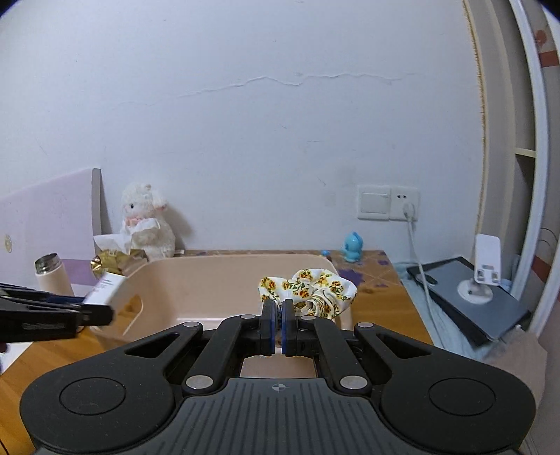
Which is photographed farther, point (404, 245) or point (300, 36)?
point (404, 245)

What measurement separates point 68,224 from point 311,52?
3.055 feet

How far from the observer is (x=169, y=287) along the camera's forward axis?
41.9cm

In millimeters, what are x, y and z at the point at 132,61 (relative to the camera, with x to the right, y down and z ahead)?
(-445, -561, 556)

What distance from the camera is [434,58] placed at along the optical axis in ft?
1.560

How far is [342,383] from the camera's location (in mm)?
56

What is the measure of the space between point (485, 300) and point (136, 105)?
107.1 cm

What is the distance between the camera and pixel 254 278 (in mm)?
410

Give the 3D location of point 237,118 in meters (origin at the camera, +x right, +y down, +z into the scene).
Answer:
(-0.104, -0.328, 0.611)

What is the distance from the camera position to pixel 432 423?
3.8 centimetres

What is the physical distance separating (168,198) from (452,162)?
82.2cm

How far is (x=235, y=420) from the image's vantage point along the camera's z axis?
44 mm

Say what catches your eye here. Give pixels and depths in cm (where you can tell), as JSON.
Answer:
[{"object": "white box", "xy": [102, 288], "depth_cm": 20.8}, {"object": "tablet", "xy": [448, 286], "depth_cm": 54.2}, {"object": "blue toy", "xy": [353, 246], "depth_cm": 61.6}, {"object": "floral yellow scrunchie", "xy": [311, 286]}]

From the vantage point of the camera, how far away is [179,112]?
24.20 inches

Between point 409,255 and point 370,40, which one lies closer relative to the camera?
point 370,40

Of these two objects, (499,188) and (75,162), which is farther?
(75,162)

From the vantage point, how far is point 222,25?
1.668 ft

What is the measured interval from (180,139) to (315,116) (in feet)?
1.208
